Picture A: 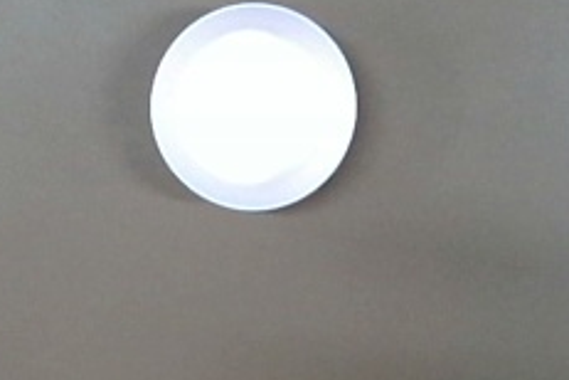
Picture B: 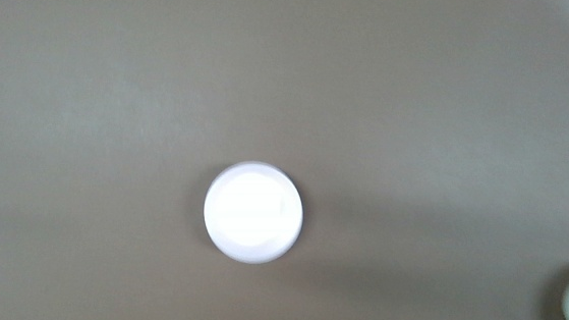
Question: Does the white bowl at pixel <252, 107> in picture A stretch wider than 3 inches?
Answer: yep

